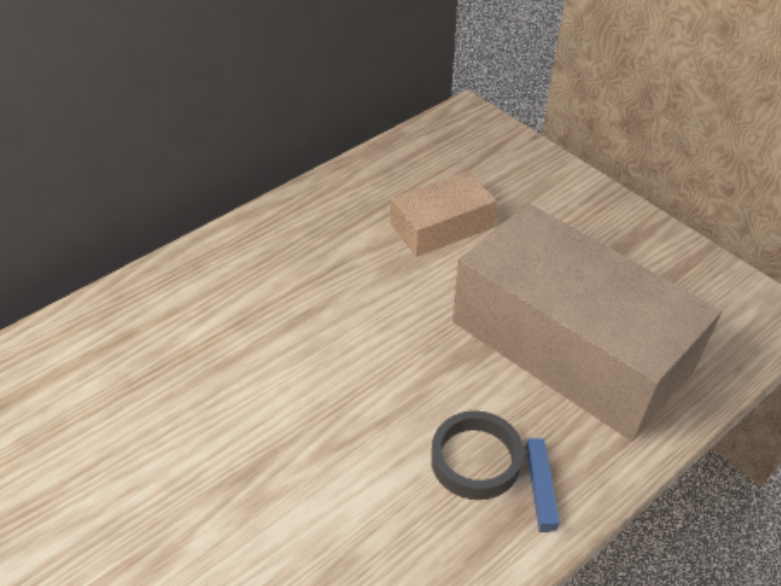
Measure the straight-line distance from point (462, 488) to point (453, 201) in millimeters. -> 408
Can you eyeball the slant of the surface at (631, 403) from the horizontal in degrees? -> 90
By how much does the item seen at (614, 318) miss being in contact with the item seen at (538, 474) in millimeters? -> 71
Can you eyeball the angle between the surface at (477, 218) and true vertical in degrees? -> 1
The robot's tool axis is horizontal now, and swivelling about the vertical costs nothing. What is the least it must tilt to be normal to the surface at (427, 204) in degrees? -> 90
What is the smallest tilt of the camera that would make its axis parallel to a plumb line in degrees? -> 44
